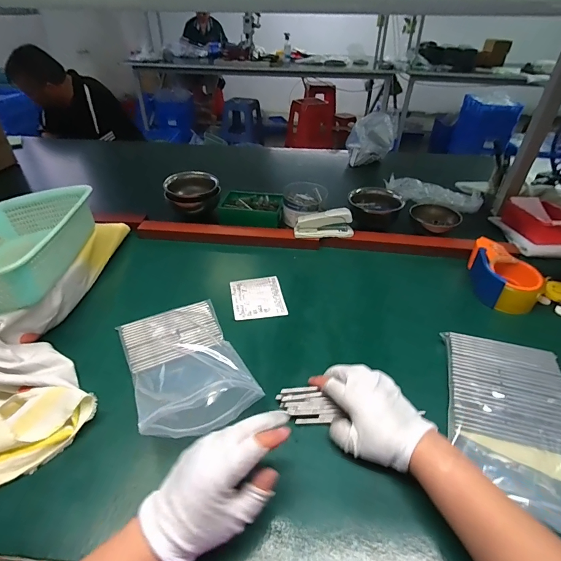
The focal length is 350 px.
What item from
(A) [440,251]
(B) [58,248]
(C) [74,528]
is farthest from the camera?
(A) [440,251]

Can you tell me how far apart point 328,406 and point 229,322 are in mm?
215

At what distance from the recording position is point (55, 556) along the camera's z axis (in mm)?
344

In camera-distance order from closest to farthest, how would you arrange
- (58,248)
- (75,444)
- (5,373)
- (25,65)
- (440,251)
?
(75,444) < (5,373) < (58,248) < (440,251) < (25,65)

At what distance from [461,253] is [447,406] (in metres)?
0.364

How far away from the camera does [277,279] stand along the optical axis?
2.176 feet

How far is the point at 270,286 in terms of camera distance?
2.115 feet

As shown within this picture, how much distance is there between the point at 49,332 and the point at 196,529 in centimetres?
40.4

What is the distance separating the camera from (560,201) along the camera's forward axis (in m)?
0.811

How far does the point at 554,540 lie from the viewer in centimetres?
27.8

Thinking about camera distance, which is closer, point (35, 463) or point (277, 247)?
point (35, 463)

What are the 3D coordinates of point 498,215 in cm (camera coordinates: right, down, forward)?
(52.9, -15.7, 83.9)

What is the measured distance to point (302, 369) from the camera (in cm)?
50.1

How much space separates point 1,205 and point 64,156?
3.672 feet

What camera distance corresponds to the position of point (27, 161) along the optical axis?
161.1 cm

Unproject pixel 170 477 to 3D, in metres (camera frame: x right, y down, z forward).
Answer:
(-0.104, 0.186, 0.327)

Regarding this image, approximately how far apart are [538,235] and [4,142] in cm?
147.9

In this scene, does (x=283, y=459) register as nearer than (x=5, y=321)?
Yes

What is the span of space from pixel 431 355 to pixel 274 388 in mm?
249

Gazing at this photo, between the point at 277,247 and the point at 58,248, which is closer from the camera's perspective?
the point at 58,248

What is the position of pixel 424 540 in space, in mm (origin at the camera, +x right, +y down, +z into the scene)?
(140, 253, 336)

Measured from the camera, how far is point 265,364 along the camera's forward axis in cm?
50.6

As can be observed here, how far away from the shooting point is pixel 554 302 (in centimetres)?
60.8
